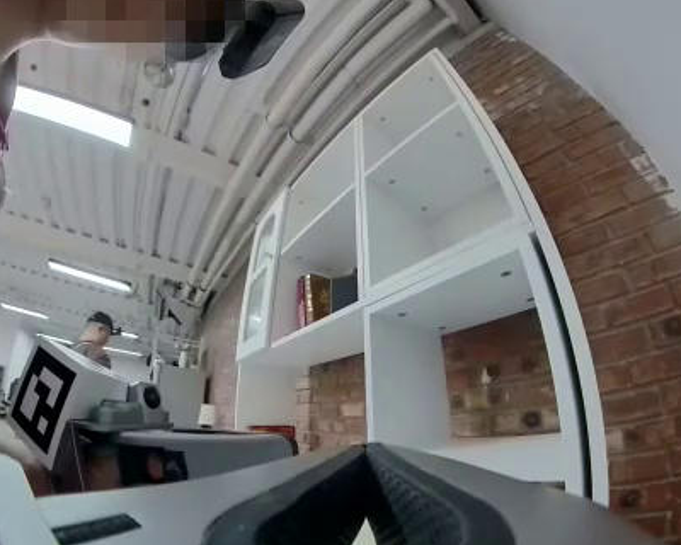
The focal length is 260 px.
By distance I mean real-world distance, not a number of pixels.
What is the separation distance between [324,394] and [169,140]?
2244 millimetres

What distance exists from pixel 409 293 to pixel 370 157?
1.443 feet

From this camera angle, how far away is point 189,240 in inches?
120.59

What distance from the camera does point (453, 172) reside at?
22.43 inches

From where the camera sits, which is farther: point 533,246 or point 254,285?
point 254,285

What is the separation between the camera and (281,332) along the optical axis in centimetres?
77.0

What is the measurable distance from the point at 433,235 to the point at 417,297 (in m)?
0.37

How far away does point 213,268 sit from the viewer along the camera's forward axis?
108.58 inches

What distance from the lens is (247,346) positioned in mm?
846

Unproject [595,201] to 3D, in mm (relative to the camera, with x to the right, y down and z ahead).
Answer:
(560, -186, 425)

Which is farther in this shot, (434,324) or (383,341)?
(434,324)

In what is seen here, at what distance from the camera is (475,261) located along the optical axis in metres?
0.30

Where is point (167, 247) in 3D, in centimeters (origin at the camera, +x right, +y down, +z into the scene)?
(-230.0, -39.0, 318.1)

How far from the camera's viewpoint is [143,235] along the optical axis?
295.4 centimetres

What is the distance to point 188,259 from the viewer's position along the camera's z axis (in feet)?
11.19

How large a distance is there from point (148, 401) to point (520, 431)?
620mm

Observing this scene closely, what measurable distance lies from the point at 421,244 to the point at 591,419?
53.2cm

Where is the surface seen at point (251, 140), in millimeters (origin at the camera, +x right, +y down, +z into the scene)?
(-711, -1058, 1964)

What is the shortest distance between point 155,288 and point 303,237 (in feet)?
14.43

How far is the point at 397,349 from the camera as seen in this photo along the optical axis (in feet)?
1.44

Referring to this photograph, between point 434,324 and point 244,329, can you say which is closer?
point 434,324

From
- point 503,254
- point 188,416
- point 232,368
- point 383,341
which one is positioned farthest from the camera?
point 188,416

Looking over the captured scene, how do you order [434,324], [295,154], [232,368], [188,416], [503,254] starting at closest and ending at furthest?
[503,254]
[434,324]
[295,154]
[232,368]
[188,416]
